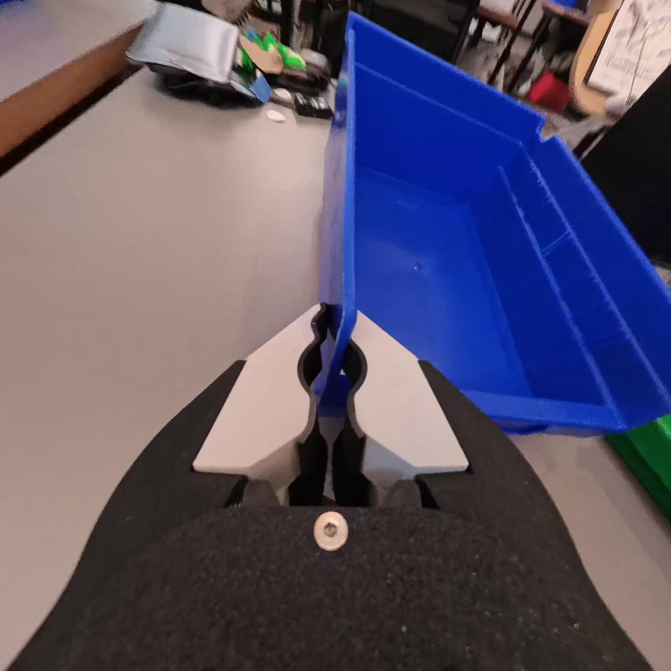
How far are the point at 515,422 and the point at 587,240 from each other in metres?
0.166

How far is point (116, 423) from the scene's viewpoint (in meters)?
0.159

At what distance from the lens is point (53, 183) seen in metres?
0.240

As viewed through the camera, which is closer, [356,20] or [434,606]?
[434,606]

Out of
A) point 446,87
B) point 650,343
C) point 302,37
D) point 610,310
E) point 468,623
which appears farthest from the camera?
point 302,37

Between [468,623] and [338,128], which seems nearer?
[468,623]

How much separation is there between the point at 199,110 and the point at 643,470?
22.81 inches

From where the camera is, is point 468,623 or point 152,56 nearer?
point 468,623

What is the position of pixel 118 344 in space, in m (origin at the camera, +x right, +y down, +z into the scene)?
(-0.140, 0.006, 0.182)

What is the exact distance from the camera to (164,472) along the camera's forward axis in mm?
63

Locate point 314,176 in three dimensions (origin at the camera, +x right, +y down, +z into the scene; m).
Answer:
(-0.026, -0.192, 0.341)

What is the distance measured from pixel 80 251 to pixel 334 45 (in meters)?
1.985

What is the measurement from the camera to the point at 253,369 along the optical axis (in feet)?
0.302

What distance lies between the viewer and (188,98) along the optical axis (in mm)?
369

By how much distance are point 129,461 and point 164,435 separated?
11.3 centimetres

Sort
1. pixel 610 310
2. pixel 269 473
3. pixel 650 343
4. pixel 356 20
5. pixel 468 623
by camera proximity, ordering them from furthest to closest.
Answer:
pixel 356 20
pixel 610 310
pixel 650 343
pixel 269 473
pixel 468 623

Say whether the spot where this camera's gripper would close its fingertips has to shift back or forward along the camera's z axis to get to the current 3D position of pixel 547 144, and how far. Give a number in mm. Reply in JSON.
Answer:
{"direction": "forward", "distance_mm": 111}

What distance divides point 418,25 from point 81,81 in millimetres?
1583

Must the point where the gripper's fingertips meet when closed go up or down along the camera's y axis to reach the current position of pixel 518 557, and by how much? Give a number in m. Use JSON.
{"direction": "down", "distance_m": 0.051}

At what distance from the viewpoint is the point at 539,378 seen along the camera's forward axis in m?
0.225

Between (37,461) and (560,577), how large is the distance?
0.212 meters

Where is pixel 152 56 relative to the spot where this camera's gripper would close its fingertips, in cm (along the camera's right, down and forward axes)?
(-21.6, -31.5, 18.0)

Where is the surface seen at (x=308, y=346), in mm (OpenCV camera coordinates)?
(-10, 4, 102)

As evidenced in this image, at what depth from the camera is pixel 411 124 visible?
28.1 centimetres

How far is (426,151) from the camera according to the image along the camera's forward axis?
30.0cm

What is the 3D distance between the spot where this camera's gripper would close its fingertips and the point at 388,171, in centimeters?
24.2

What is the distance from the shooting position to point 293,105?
0.425 metres
